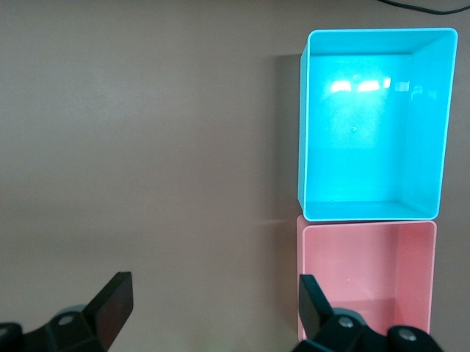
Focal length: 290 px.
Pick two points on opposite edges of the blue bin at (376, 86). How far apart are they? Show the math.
True span ≈ 31.8 cm
Edges: (375, 219), (379, 29)
Span in pixels = √((379 - 375)² + (219 - 29)²) = 190 px
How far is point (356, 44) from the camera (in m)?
0.501
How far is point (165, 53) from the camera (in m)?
0.557
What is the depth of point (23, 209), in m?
0.609
